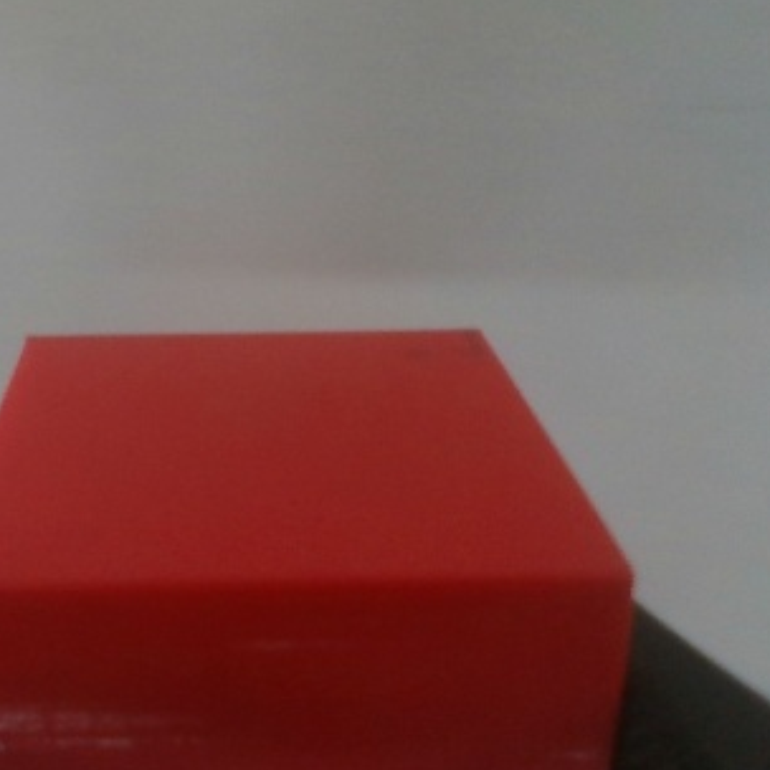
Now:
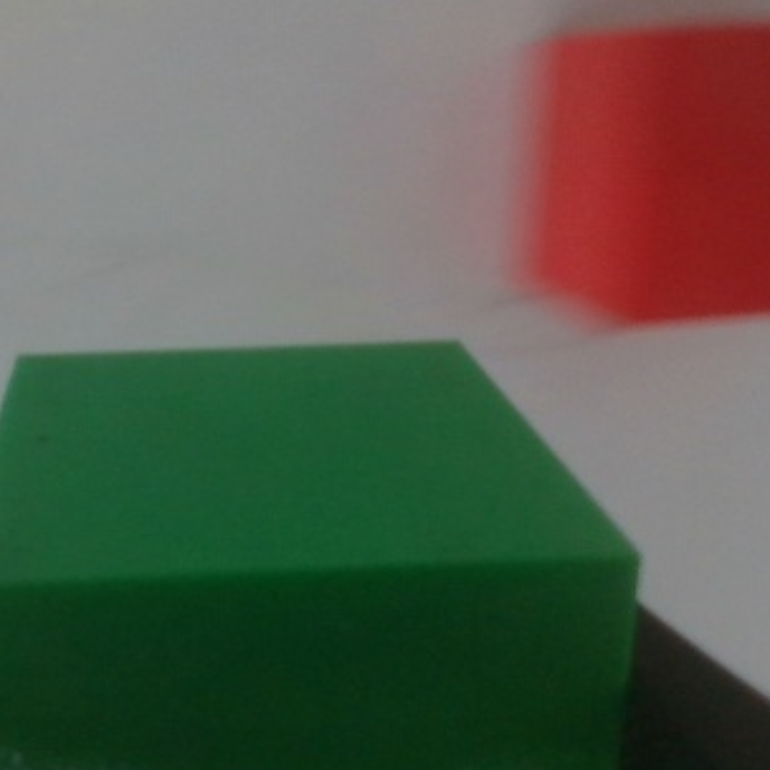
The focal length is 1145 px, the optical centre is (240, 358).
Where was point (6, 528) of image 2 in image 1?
on the gripper
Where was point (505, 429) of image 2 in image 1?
on the gripper
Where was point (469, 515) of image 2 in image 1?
on the gripper
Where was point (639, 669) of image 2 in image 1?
on the gripper
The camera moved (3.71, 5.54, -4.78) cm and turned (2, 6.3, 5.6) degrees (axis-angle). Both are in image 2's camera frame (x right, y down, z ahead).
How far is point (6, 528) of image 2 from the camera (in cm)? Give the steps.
Match in image 1: it moves with the camera, so can't triangulate
Estimated depth: about 8.8 cm
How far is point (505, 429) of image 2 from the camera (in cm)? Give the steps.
Match in image 1: it moves with the camera, so can't triangulate
Estimated depth: about 11.3 cm
